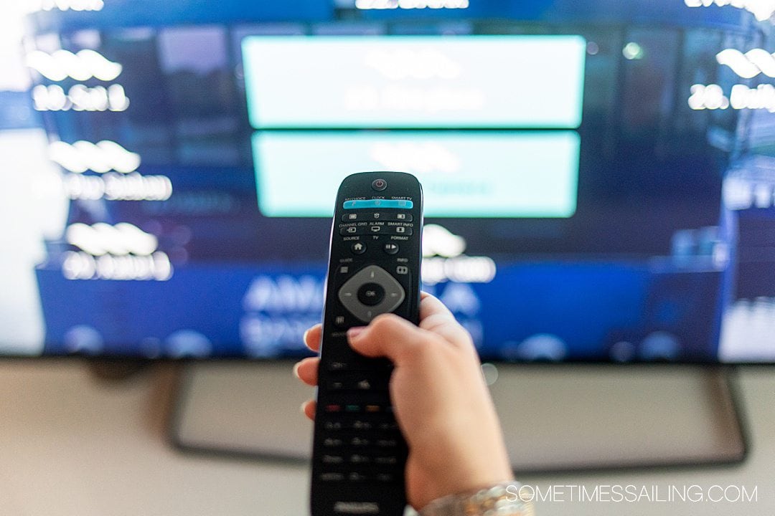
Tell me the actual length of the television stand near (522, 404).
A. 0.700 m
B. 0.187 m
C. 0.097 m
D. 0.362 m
A

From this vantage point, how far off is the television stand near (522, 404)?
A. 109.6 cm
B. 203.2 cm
A

